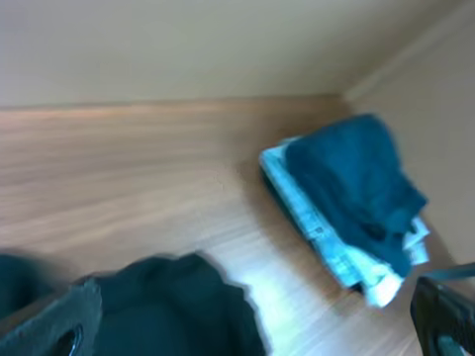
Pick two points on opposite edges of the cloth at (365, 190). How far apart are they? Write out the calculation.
Real size ≈ 20.9 cm
Opposite edges: (322, 128), (402, 243)
Apparent size = sqrt((402 - 322)^2 + (243 - 128)^2) = 140 px
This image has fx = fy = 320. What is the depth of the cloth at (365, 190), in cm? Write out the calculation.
Distance from the camera = focal length * real size / apparent size = 320 * 20.9 / 140 = 47.8 cm
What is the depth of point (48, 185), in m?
0.347
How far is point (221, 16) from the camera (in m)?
0.404
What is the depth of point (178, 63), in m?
0.445
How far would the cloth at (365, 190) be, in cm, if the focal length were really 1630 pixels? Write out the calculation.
Distance from the camera = focal length * real size / apparent size = 1630 * 20.9 / 140 = 243.3 cm
